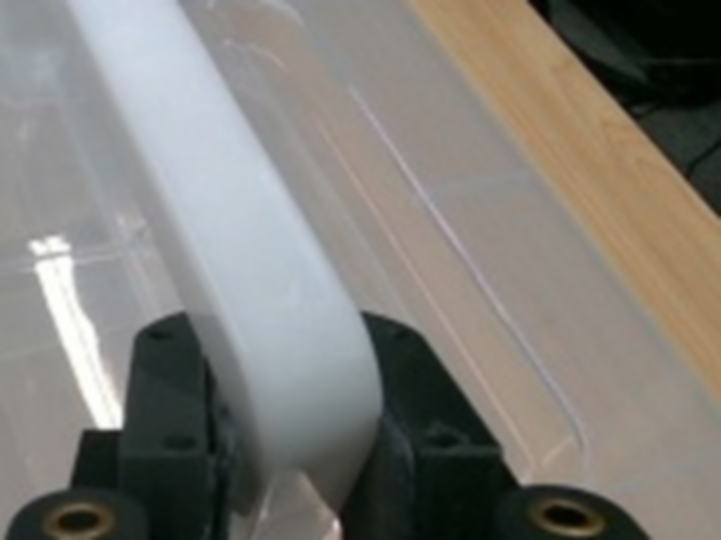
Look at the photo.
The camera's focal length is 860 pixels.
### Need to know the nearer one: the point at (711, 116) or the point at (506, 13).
The point at (506, 13), by the look of it.

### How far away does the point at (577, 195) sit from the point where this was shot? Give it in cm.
Its depth is about 45.9 centimetres.

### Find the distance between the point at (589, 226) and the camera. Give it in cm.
Close to 44.6 centimetres.

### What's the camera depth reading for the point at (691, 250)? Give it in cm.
45.4 centimetres or so.

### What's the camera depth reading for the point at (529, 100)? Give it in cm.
It's 49.5 centimetres away.

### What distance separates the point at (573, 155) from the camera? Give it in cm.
It's about 47.6 centimetres away.

